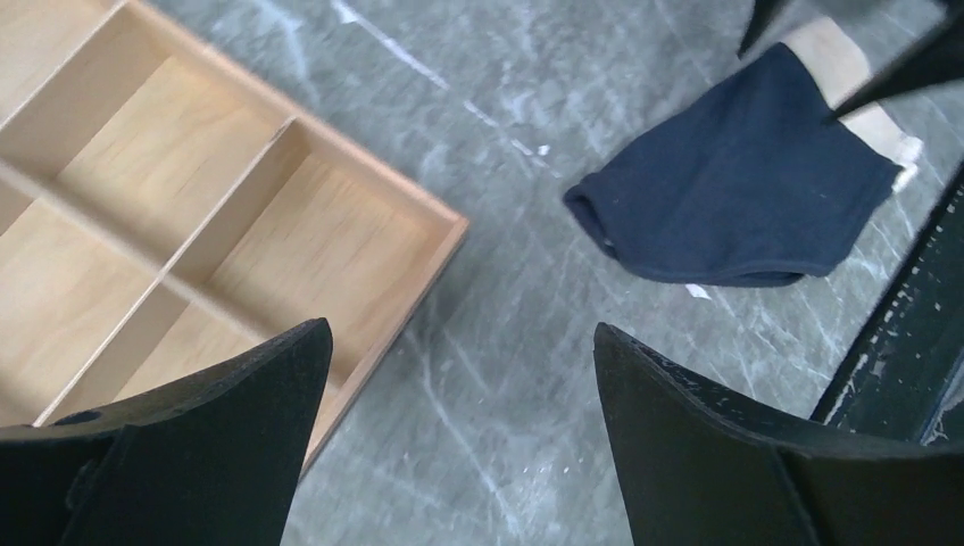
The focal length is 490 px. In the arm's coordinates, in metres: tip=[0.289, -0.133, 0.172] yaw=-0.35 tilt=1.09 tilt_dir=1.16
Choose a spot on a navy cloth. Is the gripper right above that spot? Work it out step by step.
Navy cloth: at (738, 196)
Where the gripper would land: (443, 354)
Gap right in the picture ≈ 0.202 m
Gap up in the picture ≈ 0.110 m
Picture right, in the arm's axes = (cos(yaw), sin(yaw)) = (cos(-0.35), sin(-0.35)) = (0.939, -0.343)
Picture up, in the arm's axes = (-sin(yaw), cos(yaw)) = (0.343, 0.939)
Move = gap right × picture right + gap up × picture up = 0.202 × (0.939, -0.343) + 0.110 × (0.343, 0.939) = (0.227, 0.034) m
New position = tip + move = (0.289, -0.133) + (0.227, 0.034) = (0.516, -0.099) m
Distance to move = √(0.227² + 0.034²) = 0.230 m
Lined up (within 0.02 m)? 0.230 ≥ 0.02, so no
